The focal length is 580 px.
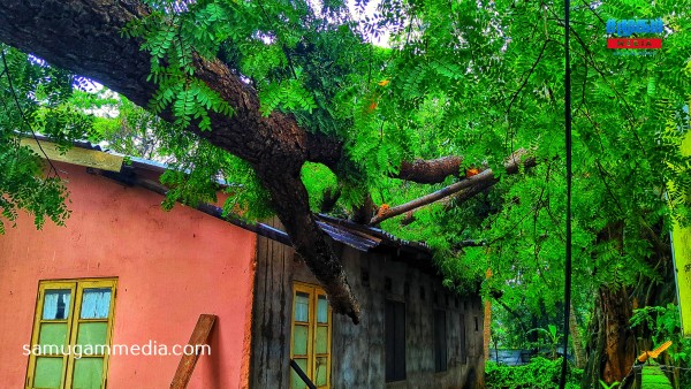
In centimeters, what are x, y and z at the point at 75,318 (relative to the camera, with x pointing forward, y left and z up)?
(659, 307, -141)

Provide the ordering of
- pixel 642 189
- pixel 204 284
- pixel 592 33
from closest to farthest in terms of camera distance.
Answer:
pixel 592 33 → pixel 642 189 → pixel 204 284

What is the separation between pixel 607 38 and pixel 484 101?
2.18ft

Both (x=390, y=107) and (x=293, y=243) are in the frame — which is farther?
(x=293, y=243)

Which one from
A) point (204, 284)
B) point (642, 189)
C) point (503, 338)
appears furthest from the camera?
point (503, 338)

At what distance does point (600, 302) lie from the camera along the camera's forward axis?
7773mm

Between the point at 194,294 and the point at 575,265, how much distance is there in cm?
385

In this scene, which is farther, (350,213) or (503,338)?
(503,338)

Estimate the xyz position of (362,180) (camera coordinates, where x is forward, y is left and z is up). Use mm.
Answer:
(5176, -149, 129)

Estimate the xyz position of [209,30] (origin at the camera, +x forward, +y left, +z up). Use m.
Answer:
(2.55, 0.60, 0.72)

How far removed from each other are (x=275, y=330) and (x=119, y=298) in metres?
1.84

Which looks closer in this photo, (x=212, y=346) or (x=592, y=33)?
(x=592, y=33)

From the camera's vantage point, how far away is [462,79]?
8.49 ft

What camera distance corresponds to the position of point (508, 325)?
23984 millimetres

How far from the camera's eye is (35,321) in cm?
678

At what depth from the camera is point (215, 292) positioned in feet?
20.1

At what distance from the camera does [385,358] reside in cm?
920

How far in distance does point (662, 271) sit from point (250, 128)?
17.7 ft

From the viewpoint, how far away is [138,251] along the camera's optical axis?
6637 millimetres

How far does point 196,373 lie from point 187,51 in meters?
4.24

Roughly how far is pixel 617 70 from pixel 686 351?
447cm

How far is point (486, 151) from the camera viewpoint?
3240 mm

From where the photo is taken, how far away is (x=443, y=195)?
6160mm
